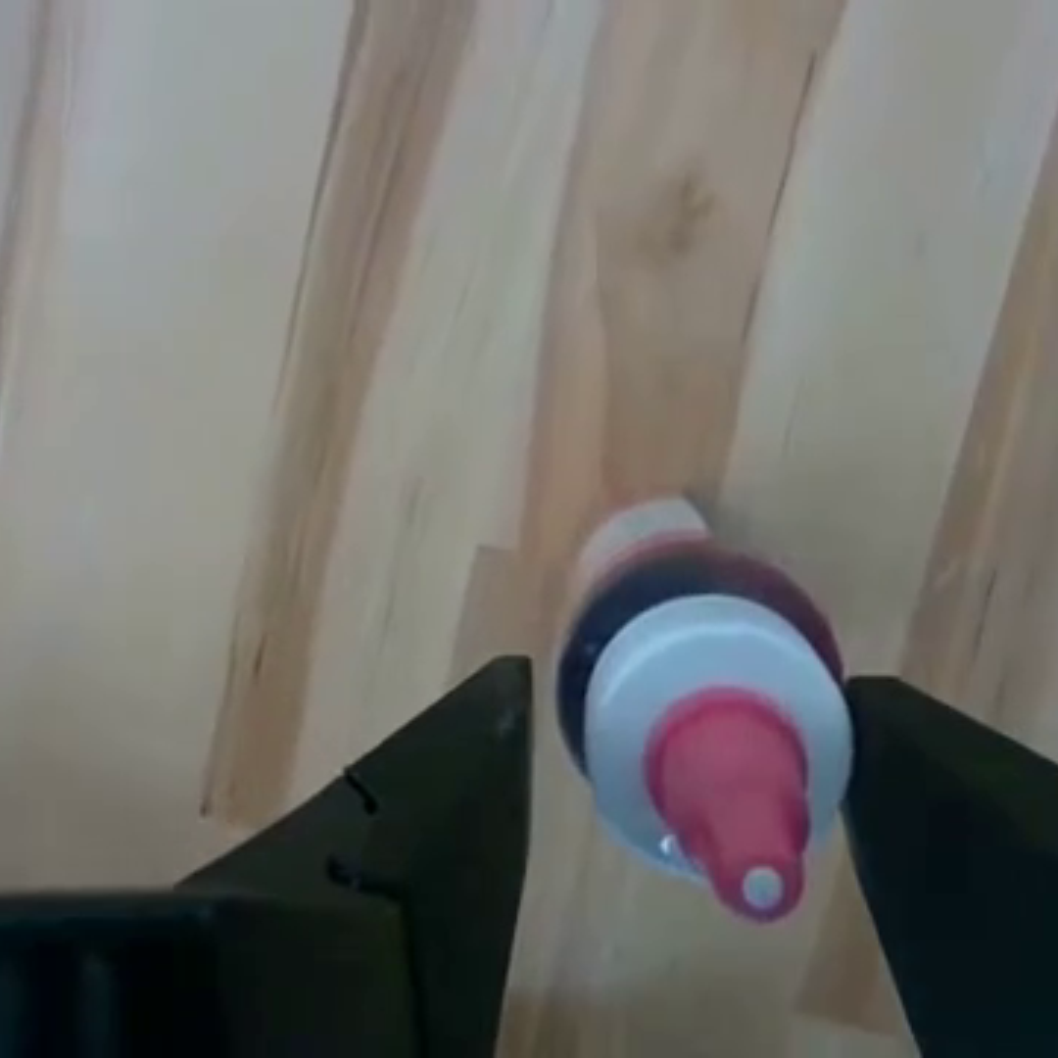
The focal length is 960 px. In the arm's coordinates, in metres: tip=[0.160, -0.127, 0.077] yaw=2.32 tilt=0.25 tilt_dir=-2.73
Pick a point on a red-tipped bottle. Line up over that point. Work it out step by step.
Red-tipped bottle: pixel (712, 715)
Going straight down, the gripper lands at: (693, 703)
Offset right in the image ~ -0.002 m
Offset up in the image ~ 0.006 m
Image right, in the arm's axes = (cos(yaw), sin(yaw)) = (cos(2.32), sin(2.32)) = (-0.681, 0.732)
Image up, in the arm's axes = (-sin(yaw), cos(yaw)) = (-0.732, -0.681)
Move = offset right * image right + offset up * image up = -0.002 * (-0.681, 0.732) + 0.006 * (-0.732, -0.681) = (-0.003, -0.006) m
Goal = tip + move = (0.160, -0.127) + (-0.003, -0.006) = (0.157, -0.133) m
Length of the move = sqrt((-0.003)**2 + (-0.006)**2) = 0.007 m
Lined up already (within 0.02 m)? 0.007 < 0.02, so yes
